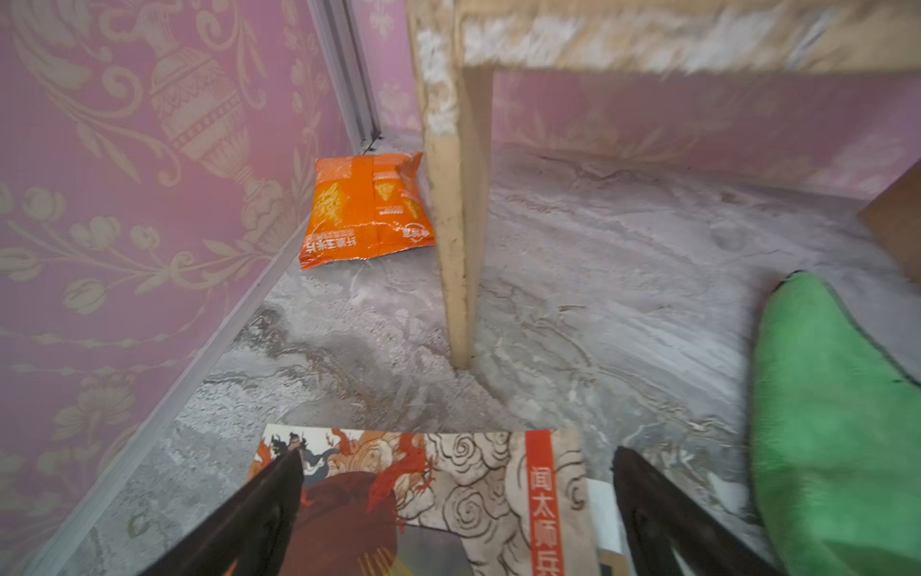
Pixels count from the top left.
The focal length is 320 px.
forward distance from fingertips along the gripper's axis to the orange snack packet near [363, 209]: 24 cm
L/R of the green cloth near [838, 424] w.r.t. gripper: right
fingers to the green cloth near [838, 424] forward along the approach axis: 9 cm
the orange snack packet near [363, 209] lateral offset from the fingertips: 9 cm to the left
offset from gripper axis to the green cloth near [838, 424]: 25 cm to the right / 8 cm down
